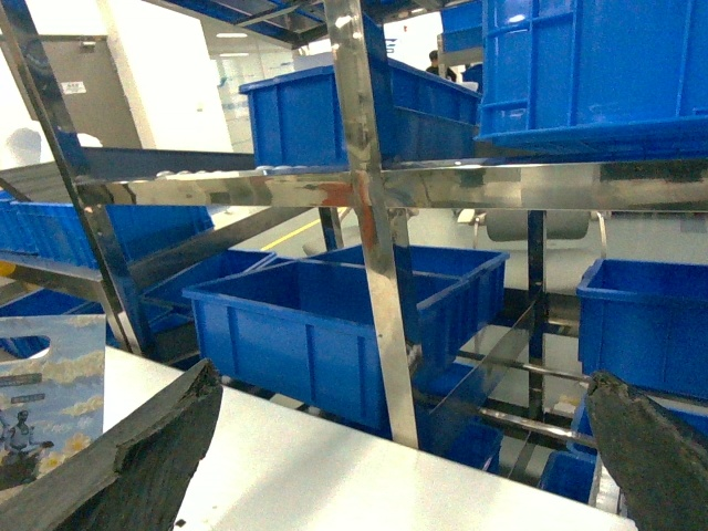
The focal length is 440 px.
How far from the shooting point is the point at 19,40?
2.322 feet

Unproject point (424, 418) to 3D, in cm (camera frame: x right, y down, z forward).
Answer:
(8.0, 18.6, 57.6)

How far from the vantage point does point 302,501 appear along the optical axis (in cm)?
52.7

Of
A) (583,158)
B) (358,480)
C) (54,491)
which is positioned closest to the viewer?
(54,491)

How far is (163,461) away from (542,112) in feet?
1.155

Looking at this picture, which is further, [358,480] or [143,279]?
[143,279]

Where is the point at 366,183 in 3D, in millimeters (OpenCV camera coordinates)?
(4, -94, 451)

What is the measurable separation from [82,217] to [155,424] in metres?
0.913

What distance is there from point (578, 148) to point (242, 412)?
1.888 feet

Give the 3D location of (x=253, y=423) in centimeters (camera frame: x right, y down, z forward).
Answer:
(-16.2, 22.0, 65.8)

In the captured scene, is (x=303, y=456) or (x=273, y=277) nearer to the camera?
(x=303, y=456)

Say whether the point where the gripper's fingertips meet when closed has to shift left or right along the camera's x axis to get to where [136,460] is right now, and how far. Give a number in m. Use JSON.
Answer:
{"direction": "left", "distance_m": 0.044}

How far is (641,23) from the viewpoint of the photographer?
0.966 feet

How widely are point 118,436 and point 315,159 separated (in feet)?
2.631

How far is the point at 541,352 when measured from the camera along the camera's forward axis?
45.84 inches

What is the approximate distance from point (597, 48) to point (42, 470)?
509 millimetres

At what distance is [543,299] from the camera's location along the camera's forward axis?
115.1 cm

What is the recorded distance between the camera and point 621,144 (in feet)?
1.125

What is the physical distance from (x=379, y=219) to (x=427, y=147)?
455 millimetres

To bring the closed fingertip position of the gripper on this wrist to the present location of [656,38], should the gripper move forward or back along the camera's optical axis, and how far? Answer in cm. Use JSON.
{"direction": "forward", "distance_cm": 19.0}

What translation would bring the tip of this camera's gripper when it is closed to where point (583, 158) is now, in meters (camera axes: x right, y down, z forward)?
(0.167, -0.116, 0.252)

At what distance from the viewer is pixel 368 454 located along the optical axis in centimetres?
57.5

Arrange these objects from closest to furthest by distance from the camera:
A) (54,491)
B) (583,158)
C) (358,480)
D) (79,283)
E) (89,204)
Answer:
1. (54,491)
2. (583,158)
3. (358,480)
4. (89,204)
5. (79,283)

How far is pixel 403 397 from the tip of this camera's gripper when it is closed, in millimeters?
473

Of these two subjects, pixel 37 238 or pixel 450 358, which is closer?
pixel 450 358

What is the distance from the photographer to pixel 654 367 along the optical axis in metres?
0.781

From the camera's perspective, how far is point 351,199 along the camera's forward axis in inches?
18.49
